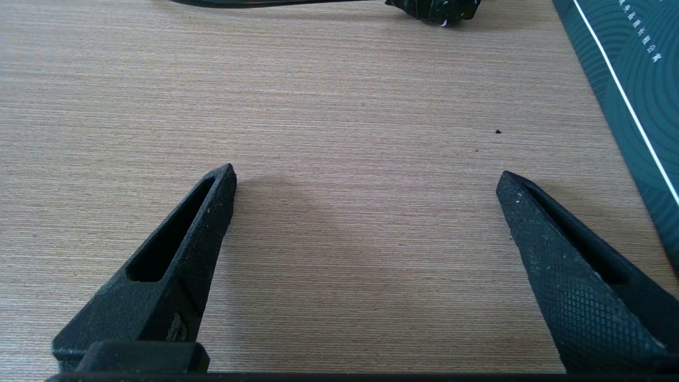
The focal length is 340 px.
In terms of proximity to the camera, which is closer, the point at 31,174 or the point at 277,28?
the point at 31,174

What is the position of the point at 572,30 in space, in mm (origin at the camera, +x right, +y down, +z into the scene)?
(125, -87, 184)

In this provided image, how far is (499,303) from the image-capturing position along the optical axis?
118mm

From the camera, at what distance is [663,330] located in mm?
63

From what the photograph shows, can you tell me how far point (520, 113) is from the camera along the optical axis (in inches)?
6.28

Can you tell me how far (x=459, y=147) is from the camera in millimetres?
149

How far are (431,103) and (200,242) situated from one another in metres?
0.119

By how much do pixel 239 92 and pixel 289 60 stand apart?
0.030m

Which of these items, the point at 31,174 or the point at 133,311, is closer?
the point at 133,311

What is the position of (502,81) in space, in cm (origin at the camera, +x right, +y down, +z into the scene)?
(7.9, -5.5, 16.9)

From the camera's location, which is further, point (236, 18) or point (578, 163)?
point (236, 18)

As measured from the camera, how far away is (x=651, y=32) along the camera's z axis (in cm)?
14.2

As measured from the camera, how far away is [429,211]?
0.439 ft

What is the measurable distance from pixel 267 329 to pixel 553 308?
0.278 feet

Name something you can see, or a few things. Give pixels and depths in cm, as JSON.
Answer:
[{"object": "dark green box", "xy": [632, 80], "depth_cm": 14.7}]

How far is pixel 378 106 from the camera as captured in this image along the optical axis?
158mm

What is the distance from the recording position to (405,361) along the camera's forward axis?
0.356 ft
